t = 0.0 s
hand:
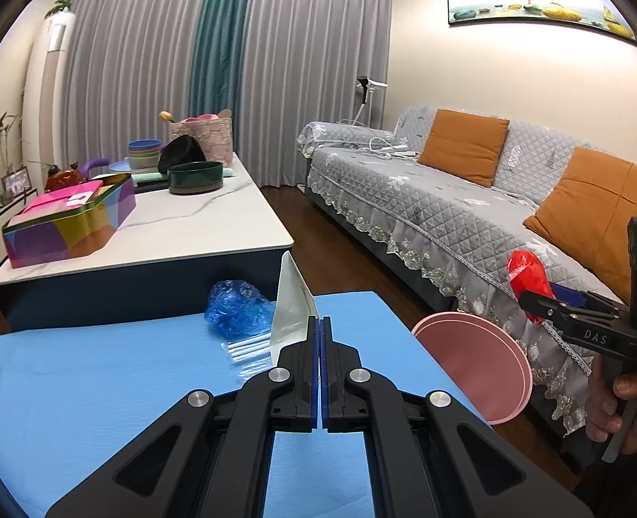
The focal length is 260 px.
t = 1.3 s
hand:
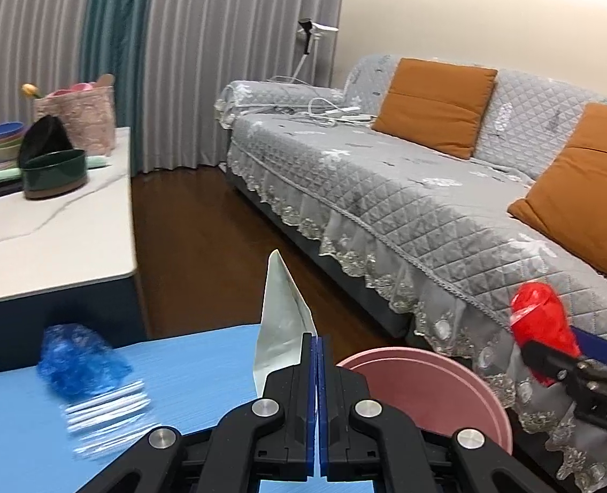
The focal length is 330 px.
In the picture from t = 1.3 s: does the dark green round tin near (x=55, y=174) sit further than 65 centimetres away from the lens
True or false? False.
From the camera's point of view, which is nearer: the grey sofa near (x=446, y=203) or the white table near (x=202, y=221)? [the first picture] The white table.
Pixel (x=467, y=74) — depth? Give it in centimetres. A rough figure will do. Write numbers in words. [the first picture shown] One hundred fourteen centimetres.
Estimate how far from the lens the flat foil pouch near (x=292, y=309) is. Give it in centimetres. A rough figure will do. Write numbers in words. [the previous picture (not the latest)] Fifteen centimetres.
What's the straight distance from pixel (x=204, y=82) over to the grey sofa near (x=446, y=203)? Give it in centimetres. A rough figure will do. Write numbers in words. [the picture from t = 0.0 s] One hundred eighty-eight centimetres.
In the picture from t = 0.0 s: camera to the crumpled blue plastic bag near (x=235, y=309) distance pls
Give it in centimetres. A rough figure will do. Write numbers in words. Thirty centimetres.
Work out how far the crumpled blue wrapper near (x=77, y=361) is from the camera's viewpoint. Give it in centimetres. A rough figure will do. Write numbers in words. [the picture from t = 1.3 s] Twenty-five centimetres.
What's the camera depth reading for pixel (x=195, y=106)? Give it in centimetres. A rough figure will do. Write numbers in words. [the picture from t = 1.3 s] One hundred eighty-eight centimetres.
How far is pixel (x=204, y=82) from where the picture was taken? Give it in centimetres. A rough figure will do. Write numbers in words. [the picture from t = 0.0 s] One hundred forty-eight centimetres.
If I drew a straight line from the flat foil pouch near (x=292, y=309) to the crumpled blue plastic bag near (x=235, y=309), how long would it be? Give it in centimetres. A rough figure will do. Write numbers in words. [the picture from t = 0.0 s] Eighteen centimetres.
